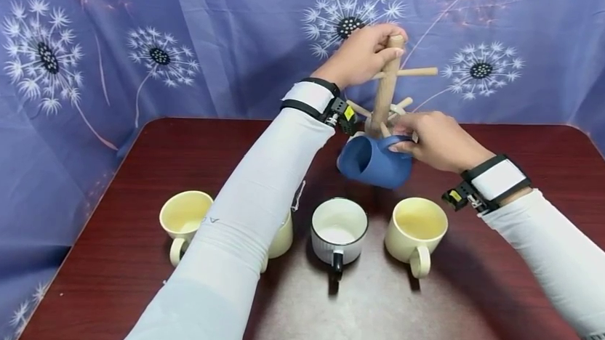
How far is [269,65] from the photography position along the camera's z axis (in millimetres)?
654

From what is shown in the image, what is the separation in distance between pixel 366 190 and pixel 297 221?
15.4cm

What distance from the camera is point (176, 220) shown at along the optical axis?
1.727 feet

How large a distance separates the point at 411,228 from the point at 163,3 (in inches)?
22.23

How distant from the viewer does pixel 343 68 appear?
0.421 metres

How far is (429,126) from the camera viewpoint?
442 mm

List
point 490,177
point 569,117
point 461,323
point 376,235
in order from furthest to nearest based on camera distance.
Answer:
point 569,117 → point 376,235 → point 461,323 → point 490,177

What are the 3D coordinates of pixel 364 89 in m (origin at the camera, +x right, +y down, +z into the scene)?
(0.128, -0.185, 0.701)

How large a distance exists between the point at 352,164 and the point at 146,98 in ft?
1.609

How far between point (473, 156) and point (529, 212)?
9.0cm

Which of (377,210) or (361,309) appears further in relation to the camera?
(377,210)

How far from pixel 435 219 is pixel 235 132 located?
492 millimetres

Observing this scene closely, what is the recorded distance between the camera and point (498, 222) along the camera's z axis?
0.403m

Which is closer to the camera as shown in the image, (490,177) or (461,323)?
(490,177)

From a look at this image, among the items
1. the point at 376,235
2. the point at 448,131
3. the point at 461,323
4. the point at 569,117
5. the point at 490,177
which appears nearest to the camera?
the point at 490,177

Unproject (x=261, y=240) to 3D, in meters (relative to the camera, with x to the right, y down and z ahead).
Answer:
(-0.042, 0.080, 0.369)

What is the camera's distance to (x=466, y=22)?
559 mm

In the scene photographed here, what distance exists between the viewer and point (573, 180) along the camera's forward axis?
640mm

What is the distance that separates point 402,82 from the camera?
2.243 feet

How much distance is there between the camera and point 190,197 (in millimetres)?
539

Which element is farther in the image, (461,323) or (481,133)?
(481,133)

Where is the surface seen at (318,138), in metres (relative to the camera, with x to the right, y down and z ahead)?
(0.019, -0.041, 0.409)

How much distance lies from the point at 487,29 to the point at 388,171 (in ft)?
1.055
